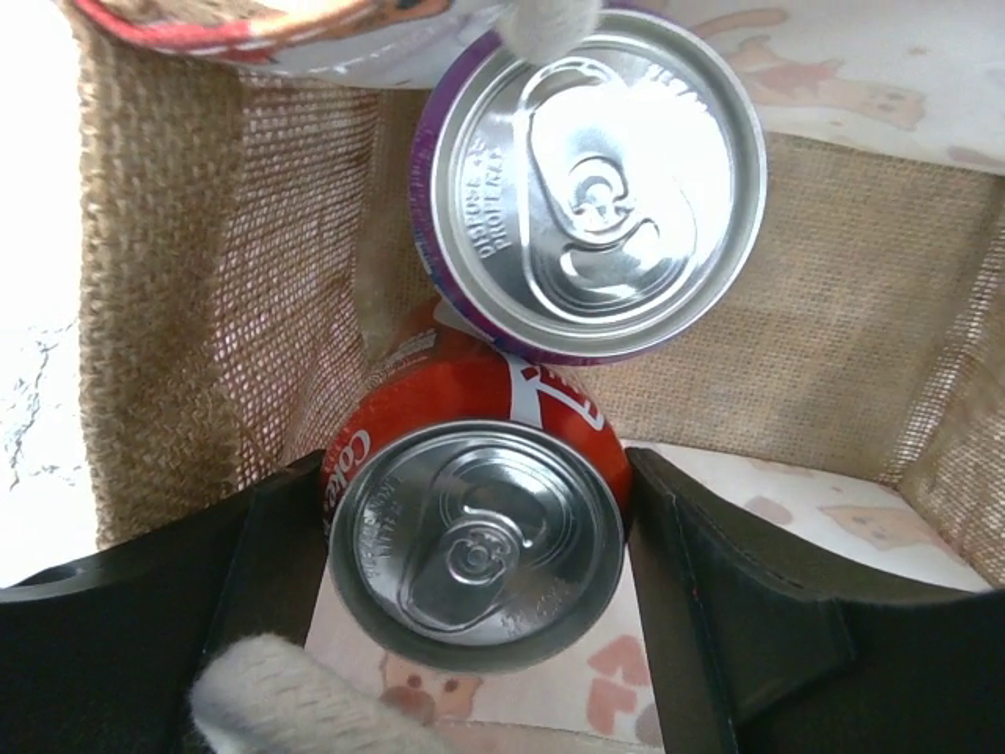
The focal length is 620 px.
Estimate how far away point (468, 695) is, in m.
0.144
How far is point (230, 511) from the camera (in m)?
0.101
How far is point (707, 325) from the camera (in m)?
0.225
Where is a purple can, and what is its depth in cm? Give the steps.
Position in the image: (588, 187)
Endpoints: (413, 225), (764, 154)
Apparent size = sqrt((764 - 413)^2 + (225 - 154)^2) = 358 px
True size ≈ 5.7 cm
Distance = focal length * true size / apparent size = 620 * 5.7 / 358 = 9.9 cm
